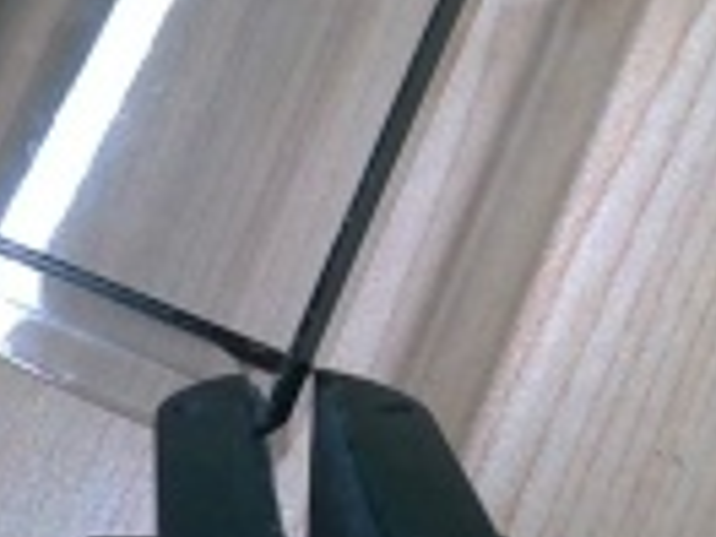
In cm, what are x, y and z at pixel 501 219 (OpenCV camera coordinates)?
(1.7, -0.6, 15.6)

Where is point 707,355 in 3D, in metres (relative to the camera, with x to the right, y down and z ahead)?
(0.041, 0.011, 0.149)

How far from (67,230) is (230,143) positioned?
0.082 ft

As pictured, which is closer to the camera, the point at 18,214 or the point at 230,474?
the point at 230,474

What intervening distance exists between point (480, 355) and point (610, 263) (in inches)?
0.77

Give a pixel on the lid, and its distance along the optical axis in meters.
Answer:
(94, 24), 0.168 meters

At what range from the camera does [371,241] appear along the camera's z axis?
0.156 metres

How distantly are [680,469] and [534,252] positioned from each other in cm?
3.2

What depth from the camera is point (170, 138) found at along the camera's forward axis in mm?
162

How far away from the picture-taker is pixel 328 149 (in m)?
0.160

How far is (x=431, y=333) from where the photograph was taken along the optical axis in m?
0.152

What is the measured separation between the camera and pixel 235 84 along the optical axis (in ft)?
0.539

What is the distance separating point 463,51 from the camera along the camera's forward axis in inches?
6.44

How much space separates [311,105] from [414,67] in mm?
14

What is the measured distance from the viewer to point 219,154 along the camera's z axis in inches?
6.35

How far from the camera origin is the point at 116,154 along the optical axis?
0.532 ft

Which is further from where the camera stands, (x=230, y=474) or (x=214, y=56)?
(x=214, y=56)
